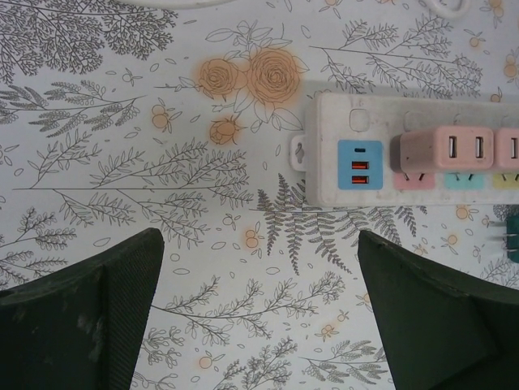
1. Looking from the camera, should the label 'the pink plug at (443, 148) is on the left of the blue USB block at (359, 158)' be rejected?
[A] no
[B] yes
[B]
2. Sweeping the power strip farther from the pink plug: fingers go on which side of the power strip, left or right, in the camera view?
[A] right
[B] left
[A]
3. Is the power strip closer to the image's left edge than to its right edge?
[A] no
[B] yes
[A]
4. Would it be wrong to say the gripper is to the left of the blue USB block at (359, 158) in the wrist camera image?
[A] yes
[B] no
[B]
